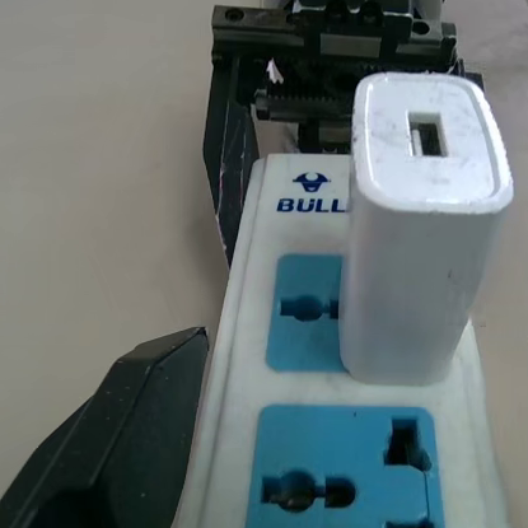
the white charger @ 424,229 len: 6 centimeters
